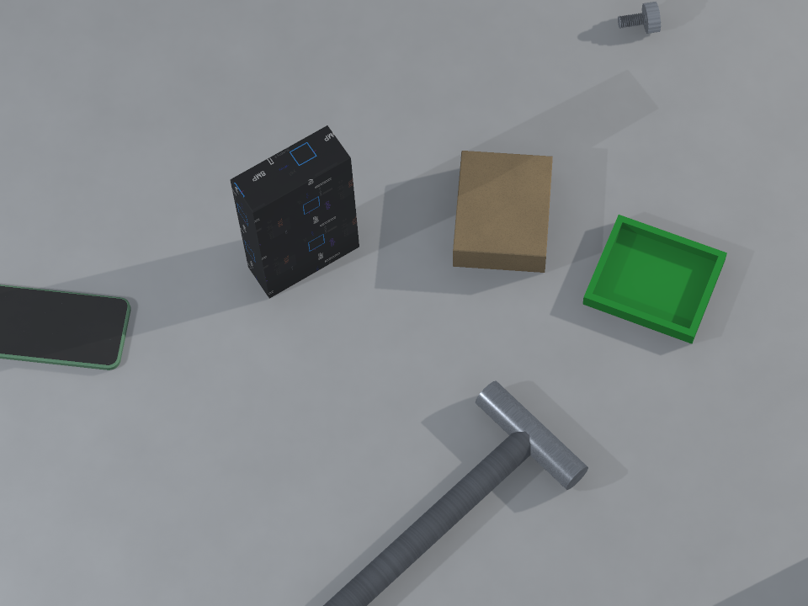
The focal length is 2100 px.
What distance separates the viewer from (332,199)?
178.1cm

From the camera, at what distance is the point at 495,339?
6.062 feet

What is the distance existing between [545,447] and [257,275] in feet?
0.995

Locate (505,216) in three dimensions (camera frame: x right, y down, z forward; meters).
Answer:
(0.090, -0.077, 1.861)

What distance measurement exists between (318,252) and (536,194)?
20.2 cm

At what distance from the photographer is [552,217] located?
189.8 cm

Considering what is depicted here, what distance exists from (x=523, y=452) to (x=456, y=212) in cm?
23.1

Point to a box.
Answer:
(502, 211)

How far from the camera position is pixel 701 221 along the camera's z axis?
189.2cm

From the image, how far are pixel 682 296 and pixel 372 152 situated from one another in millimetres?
315

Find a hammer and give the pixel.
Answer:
(468, 492)

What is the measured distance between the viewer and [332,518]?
5.842 ft

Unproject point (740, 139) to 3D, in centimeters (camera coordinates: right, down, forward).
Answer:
(30.9, -15.1, 192.7)

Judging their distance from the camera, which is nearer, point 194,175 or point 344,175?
point 344,175

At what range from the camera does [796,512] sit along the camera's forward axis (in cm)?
177.3

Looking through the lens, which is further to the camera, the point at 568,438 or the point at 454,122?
the point at 454,122

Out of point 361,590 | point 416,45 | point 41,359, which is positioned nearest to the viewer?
point 361,590

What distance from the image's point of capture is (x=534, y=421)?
5.866ft

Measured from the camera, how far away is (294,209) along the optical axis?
1.757 m
